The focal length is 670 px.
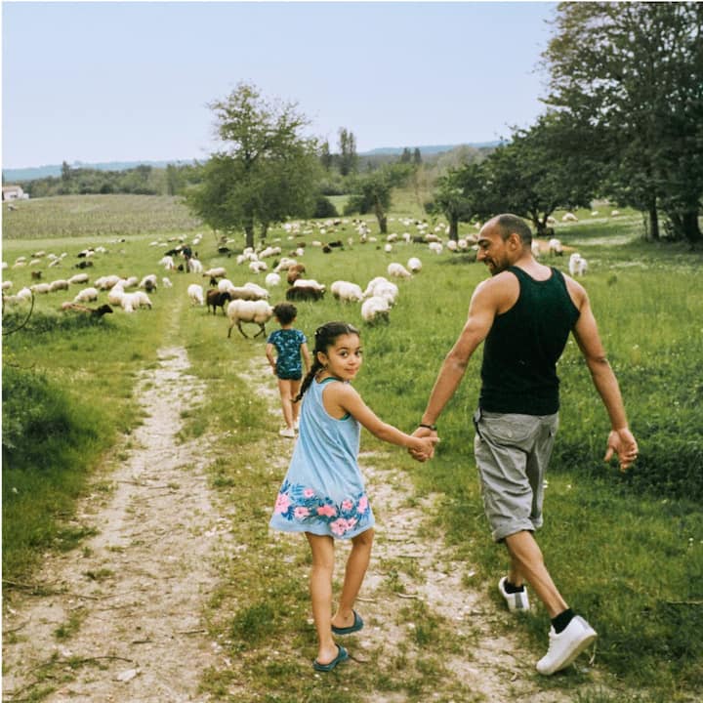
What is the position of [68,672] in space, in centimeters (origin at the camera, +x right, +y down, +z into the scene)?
(-174, 197, 410)

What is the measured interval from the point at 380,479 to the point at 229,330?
10.8 meters

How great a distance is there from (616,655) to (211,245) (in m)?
57.0

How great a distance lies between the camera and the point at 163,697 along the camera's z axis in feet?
12.5

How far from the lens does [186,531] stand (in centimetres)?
632

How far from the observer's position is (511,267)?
423 cm

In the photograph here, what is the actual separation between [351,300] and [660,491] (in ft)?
45.3

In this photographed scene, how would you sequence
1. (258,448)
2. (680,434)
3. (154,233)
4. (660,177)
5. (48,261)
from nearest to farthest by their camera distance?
1. (680,434)
2. (258,448)
3. (660,177)
4. (48,261)
5. (154,233)

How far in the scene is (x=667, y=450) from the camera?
6.79 m

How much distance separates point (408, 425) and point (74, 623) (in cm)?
505

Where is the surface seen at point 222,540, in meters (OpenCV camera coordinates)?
(-1.18, 1.72, 6.05)

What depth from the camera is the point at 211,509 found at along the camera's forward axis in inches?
268

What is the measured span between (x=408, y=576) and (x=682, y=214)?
26500 mm

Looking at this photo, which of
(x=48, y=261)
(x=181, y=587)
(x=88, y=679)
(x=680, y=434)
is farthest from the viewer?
(x=48, y=261)

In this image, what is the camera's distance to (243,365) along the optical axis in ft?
45.2

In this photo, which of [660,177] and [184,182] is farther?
[184,182]

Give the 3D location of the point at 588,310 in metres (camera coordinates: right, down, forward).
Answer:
(1.56, -0.27, 4.38)

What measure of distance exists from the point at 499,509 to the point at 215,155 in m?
51.6

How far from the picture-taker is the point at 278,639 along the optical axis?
4.43 meters

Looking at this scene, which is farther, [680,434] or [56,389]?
[56,389]

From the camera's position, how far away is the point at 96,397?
10844 mm

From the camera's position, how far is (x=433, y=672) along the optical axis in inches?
160
